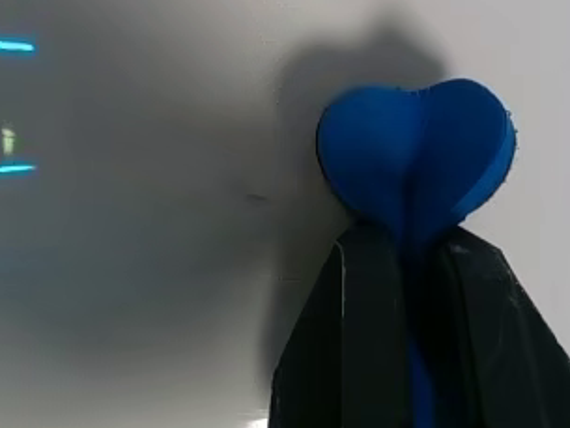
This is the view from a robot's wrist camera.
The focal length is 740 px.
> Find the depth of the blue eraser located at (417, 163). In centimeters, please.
12.0 centimeters
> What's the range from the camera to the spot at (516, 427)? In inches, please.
3.1 inches
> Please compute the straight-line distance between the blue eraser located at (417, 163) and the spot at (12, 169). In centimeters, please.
6.5 centimeters
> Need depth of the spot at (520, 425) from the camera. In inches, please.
3.1 inches
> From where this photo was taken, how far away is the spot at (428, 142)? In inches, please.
4.7 inches
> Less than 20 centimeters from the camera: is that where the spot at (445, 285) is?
Yes
